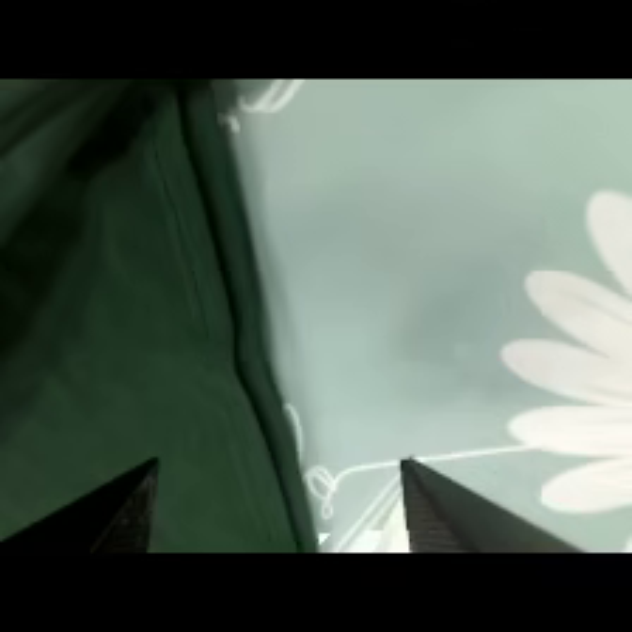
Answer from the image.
1. How do point <229, 246> and point <416, 210> compare, which is closer to the camera? Reply in plain English.
Between point <229, 246> and point <416, 210>, the one that comes first in depth is point <416, 210>.
2. How much distance separates the camera from point <579, 517> in cm? Reply in plain English.
The estimated depth of point <579, 517> from the camera is 18.8 cm.
3. How far does the camera sit from point <170, 354> in cm? Reply in plain English.
The depth at point <170, 354> is 24.1 cm.
4. What's the spatial distance between point <509, 500> and point <308, 410> in cm? Reply in plain English.
A straight line from point <509, 500> to point <308, 410> would be 7.1 cm long.
5. Can you tell if point <509, 500> is closer to the camera than point <308, 410>? Return a boolean.
True
6. Estimate how far from the lens point <365, 387> is. Answer in cm. Reply in plain English.
Point <365, 387> is at a depth of 21.0 cm.
